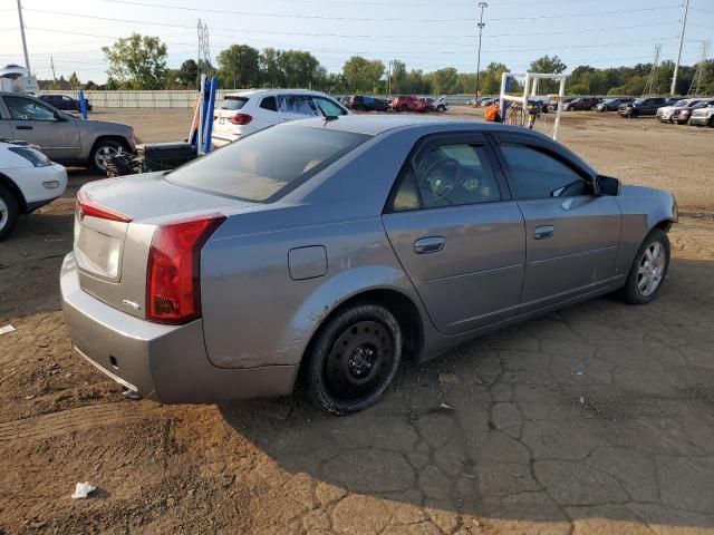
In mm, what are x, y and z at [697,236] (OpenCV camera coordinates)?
(4504, -405, 7516)

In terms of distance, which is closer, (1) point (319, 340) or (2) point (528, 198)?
(1) point (319, 340)

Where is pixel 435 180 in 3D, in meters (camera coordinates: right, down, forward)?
(0.46, -0.52, 3.36)

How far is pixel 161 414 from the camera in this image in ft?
10.2

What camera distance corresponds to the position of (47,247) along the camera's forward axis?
6.33 metres

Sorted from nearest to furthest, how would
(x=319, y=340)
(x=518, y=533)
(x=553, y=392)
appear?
(x=518, y=533), (x=319, y=340), (x=553, y=392)

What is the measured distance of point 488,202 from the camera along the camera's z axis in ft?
11.6

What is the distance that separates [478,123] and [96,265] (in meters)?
2.45

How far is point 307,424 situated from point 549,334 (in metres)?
2.16

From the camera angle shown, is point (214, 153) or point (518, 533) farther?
point (214, 153)

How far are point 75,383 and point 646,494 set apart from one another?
3.14 m

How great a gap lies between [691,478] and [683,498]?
186 millimetres

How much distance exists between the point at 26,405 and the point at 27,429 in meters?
0.26

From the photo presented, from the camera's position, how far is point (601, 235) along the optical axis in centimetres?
428

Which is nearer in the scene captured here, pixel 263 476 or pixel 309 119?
pixel 263 476

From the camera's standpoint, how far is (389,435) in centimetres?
300

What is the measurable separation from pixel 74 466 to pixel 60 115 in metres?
9.84

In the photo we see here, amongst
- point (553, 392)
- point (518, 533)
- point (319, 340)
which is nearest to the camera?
point (518, 533)

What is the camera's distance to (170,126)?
28859 mm

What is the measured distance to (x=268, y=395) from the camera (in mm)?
2785

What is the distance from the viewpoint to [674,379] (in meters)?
3.70

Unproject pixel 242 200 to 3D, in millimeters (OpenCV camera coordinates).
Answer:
(-578, -341, 2875)

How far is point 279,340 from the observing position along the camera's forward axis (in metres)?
2.69
